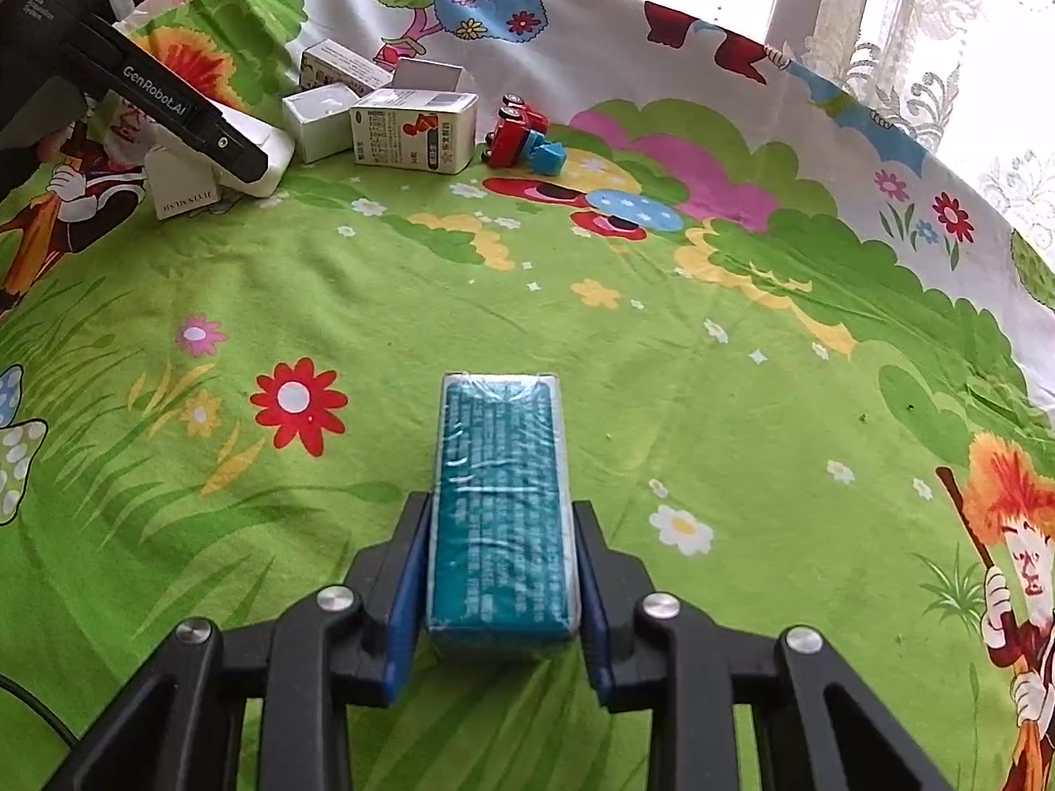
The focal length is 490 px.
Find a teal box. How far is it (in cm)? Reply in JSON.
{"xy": [503, 593], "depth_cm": 8.8}
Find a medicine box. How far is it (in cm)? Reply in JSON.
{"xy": [423, 130], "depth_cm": 24.6}
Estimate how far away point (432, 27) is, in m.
0.32
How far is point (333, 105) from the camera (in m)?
0.25
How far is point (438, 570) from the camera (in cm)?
9.2
